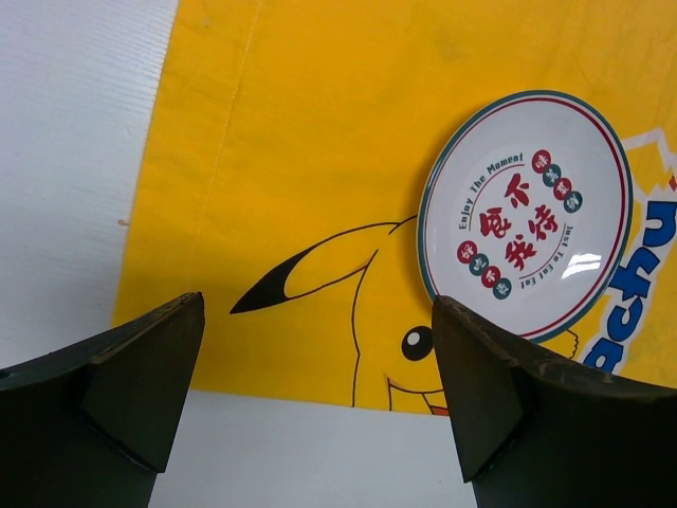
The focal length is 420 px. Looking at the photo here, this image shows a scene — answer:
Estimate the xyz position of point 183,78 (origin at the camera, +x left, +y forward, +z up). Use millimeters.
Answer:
(89, 249, 108)

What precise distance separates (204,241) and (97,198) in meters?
0.07

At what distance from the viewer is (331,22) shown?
265 mm

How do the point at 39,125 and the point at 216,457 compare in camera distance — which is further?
the point at 216,457

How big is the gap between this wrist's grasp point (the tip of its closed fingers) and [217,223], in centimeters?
14.5

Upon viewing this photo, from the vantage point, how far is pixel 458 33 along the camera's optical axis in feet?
0.95

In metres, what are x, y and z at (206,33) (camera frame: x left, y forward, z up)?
(0.074, 0.247, 0.135)

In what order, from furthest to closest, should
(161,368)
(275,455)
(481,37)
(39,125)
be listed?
(275,455)
(481,37)
(39,125)
(161,368)

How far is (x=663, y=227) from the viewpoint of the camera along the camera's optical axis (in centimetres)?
38.5

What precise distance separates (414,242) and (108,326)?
21.9 cm

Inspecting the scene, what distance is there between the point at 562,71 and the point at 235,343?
32.3cm

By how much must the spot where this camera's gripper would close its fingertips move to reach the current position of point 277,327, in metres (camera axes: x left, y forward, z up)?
(0.032, 0.147, -0.033)

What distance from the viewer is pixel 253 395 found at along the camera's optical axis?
0.30 metres

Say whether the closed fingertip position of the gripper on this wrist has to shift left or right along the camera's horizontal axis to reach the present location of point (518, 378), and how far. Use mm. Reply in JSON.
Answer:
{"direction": "right", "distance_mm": 42}

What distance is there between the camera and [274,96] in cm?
26.5

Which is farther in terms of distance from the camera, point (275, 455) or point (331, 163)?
point (275, 455)

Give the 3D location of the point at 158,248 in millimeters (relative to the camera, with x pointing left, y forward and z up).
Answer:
(110, 264, 6)

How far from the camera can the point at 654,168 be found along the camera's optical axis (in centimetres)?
36.8

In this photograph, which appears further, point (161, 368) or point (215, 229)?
point (215, 229)

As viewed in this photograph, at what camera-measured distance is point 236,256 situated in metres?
0.28

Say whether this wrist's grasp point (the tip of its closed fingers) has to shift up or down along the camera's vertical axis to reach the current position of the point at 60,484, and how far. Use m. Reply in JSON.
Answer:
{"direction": "down", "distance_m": 0.025}

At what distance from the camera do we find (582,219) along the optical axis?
1.150 feet

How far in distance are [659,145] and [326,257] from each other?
1.046 feet

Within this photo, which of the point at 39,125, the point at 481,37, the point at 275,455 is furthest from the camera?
the point at 275,455

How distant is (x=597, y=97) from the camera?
33.4cm

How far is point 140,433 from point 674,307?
0.50 meters

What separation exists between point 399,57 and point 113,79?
182mm
